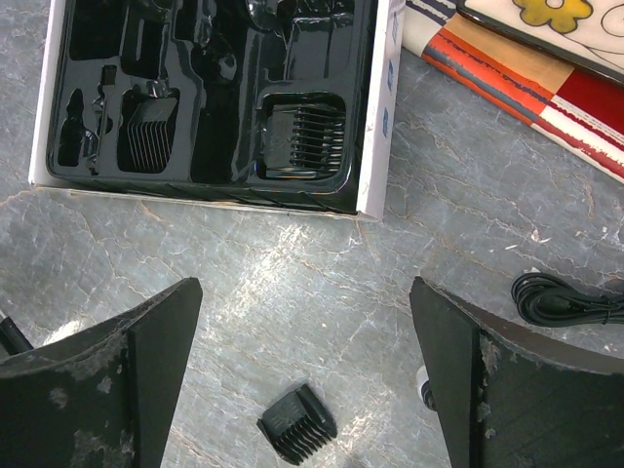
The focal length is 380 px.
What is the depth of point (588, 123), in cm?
24.7
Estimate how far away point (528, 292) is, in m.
0.25
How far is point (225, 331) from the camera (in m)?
0.32
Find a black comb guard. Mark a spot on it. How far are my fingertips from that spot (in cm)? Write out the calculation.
Where the fingertips would meet: at (305, 288), depth ≈ 14.9 cm
Black comb guard: at (297, 424), depth ≈ 28.6 cm
Ahead = object depth − fingertip depth = 28.6 − 14.9 = 13.7 cm
Right of the fingertips ≈ -0.7 cm
Down from the fingertips ≈ 12.2 cm
Distance = √(ahead² + right² + down²) = √(13.7² + (-0.7)² + 12.2²) = 18.4 cm
